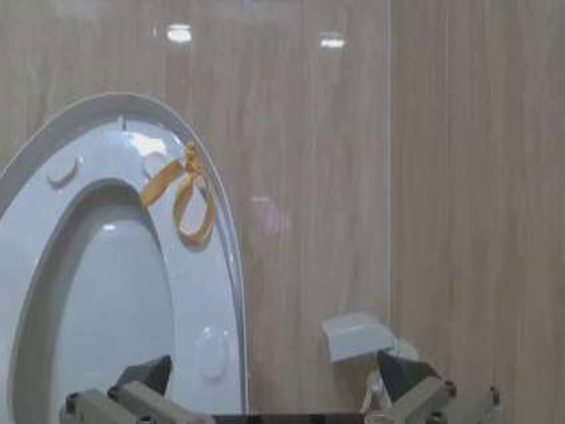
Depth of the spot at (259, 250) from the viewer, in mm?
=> Approximately 844 millimeters.
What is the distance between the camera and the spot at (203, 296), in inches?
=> 21.1 inches.
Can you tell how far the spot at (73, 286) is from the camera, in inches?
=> Depth: 23.1 inches.
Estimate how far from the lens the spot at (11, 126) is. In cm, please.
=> It's 82.9 centimeters away.
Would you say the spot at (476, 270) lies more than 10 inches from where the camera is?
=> Yes
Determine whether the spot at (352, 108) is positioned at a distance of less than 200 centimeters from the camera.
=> Yes
